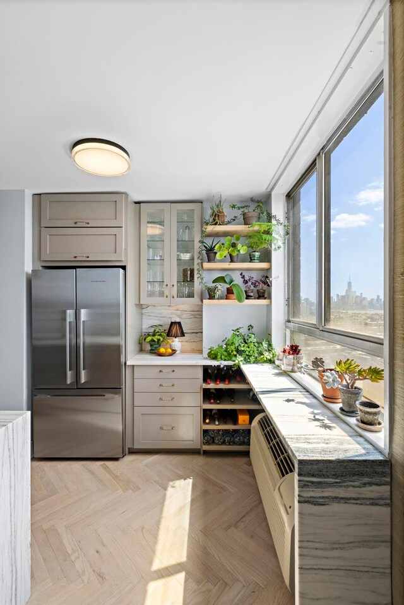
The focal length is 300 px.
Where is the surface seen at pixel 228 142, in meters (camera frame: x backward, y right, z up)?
(-2.02, 0.18, 1.08)

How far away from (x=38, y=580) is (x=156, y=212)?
113 inches

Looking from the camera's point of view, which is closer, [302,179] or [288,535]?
[288,535]

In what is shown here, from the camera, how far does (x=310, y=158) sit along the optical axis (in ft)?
7.32

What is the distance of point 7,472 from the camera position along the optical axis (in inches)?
49.8

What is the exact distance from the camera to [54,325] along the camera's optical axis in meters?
2.71

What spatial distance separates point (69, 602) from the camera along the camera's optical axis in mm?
1429

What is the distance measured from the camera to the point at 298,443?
1.20 metres

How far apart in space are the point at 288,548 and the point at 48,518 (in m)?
1.61

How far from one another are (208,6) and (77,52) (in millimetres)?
588

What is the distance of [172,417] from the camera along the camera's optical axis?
280 cm

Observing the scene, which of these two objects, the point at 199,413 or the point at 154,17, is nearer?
the point at 154,17

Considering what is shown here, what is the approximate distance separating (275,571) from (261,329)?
6.54ft

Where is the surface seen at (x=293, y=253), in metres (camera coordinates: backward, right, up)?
(-2.82, 0.86, 0.46)

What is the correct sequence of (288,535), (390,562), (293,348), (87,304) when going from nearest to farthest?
(390,562)
(288,535)
(293,348)
(87,304)

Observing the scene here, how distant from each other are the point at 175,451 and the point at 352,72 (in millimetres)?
3027

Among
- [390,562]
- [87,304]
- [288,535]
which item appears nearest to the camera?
[390,562]

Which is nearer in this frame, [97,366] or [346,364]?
[346,364]

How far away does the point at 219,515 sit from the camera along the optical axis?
2002 millimetres

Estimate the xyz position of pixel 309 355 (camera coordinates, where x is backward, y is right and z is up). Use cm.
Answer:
(-237, 85, -42)

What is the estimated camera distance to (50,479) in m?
2.45

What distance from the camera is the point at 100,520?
199cm

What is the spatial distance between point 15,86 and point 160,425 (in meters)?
2.64
